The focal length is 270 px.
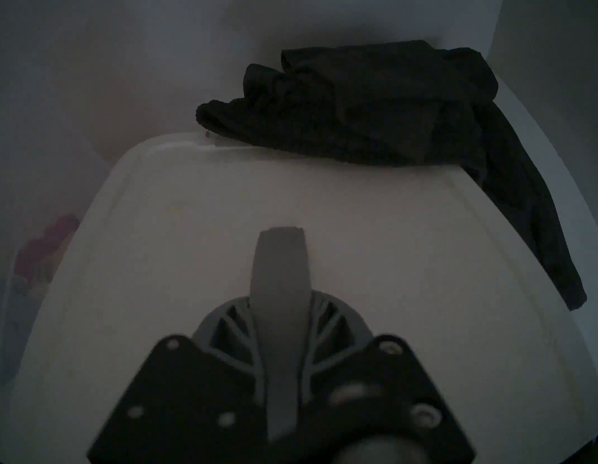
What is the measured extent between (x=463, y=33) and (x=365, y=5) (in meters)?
0.161

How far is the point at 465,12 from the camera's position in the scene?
0.301 m

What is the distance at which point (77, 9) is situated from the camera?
222 millimetres

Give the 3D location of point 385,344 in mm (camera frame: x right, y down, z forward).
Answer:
(26, 34, 81)

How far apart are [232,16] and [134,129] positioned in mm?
243

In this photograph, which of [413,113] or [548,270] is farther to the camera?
[548,270]

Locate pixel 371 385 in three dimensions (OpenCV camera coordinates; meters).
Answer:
(0.018, 0.037, 0.064)

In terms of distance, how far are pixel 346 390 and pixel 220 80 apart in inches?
15.96

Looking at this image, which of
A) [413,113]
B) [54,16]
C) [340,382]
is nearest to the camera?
[340,382]

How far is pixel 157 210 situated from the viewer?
0.186 m

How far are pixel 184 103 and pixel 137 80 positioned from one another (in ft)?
0.240

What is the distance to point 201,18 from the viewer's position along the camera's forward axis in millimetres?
276

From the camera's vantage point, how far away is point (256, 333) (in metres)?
0.101

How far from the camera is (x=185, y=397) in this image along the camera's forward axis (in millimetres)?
59

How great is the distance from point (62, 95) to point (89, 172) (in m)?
0.132

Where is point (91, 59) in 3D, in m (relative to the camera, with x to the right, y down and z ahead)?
(-0.270, -0.223, 0.284)

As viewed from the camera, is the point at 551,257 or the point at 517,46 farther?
the point at 517,46

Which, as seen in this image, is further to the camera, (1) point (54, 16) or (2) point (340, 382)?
(1) point (54, 16)

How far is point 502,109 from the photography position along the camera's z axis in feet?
1.106

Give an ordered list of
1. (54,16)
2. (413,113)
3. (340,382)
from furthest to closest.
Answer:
(54,16)
(413,113)
(340,382)

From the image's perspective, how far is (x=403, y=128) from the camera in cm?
18.7

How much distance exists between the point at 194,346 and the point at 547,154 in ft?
1.425

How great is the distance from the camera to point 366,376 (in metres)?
0.066
